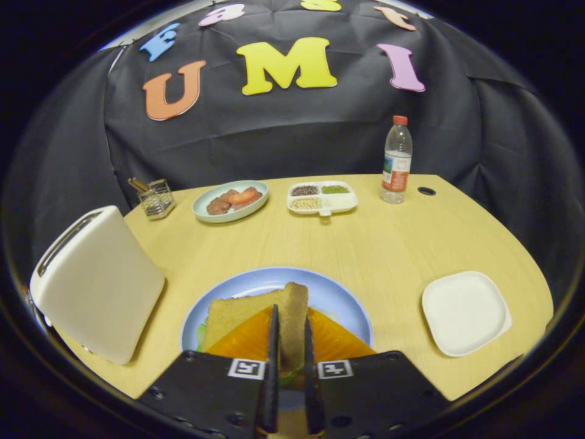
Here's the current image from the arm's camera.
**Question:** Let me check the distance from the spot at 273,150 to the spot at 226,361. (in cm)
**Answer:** 74cm

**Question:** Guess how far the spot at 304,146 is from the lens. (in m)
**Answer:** 0.69m

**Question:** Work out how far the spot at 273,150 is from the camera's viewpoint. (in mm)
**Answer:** 697mm

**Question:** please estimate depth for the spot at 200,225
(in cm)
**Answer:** 43cm

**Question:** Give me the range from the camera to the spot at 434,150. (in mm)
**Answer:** 629mm

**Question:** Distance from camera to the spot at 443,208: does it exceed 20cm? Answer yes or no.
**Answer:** yes

